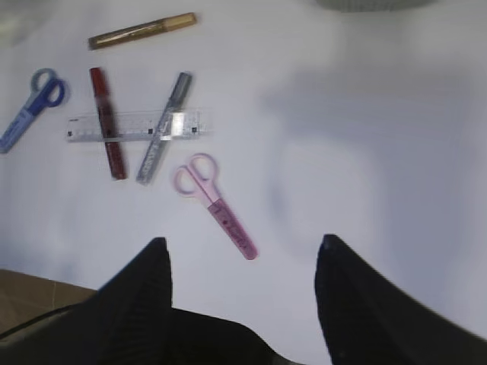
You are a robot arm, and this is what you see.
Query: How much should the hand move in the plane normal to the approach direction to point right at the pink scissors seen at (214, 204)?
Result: Go 24 millimeters left and 121 millimeters down.
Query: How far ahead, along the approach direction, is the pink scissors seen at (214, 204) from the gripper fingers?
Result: 238 millimeters in the pointing direction.
